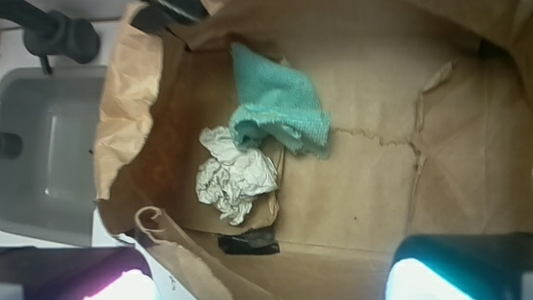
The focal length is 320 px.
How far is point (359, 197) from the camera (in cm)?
24.8
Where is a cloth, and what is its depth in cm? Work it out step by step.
Location: (233, 177)
Edges: (202, 202), (248, 149)
Span in pixels = sqrt((248 - 202)^2 + (202 - 149)^2) = 70 px
Real span ≈ 5.1 cm
Distance = focal length * real span / span in pixels = 320 * 5.1 / 70 = 23.3 cm
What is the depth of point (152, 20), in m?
0.171
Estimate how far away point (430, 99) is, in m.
0.238
